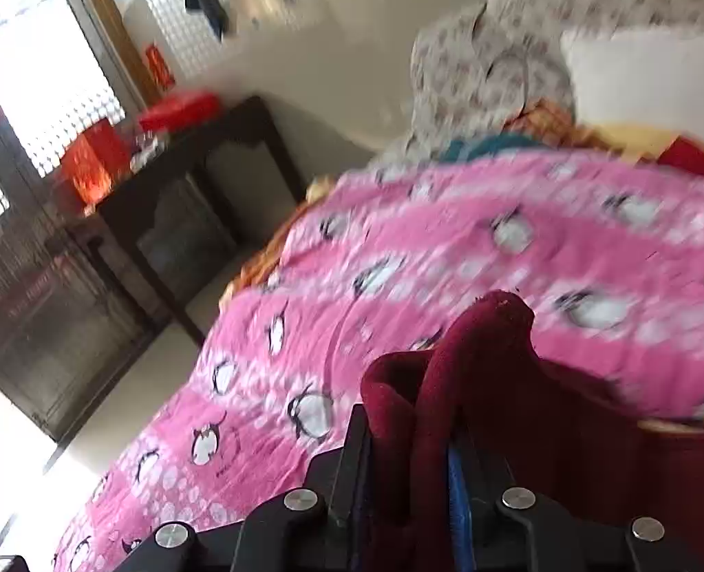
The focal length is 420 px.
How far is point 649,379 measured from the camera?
187 millimetres

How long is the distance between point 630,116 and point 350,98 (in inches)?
43.39

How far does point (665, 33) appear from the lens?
17.93 inches

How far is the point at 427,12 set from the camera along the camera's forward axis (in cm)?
100.7

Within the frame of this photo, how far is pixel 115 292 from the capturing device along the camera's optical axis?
2.060 m

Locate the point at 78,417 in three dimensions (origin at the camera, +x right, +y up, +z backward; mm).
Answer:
(-1584, -710, -1983)

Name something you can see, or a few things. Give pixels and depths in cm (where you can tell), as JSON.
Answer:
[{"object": "white pillow", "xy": [683, 90], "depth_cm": 43.1}, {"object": "dark wooden side table", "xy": [189, 179]}, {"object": "bedspread", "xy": [532, 262], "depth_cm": 30.7}]

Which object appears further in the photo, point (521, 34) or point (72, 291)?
point (72, 291)

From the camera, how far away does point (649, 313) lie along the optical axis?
0.729 feet

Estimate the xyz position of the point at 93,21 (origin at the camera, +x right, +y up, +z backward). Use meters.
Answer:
(-1.536, 1.533, -1.770)

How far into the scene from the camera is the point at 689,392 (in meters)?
0.169

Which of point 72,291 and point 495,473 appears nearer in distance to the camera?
point 495,473

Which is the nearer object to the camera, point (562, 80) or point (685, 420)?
point (685, 420)

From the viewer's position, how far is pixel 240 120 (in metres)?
1.675

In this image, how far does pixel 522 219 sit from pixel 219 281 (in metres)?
2.286

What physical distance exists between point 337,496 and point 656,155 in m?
0.588

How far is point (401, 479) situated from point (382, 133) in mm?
1493

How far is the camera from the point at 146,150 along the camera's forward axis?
5.163ft
